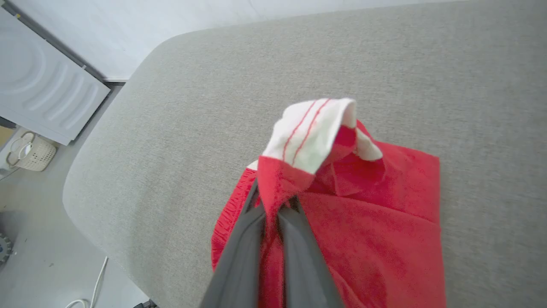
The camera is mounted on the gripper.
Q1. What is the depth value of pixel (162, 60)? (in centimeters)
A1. ~48.6 cm

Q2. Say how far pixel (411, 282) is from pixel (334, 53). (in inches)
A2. ~10.2 in

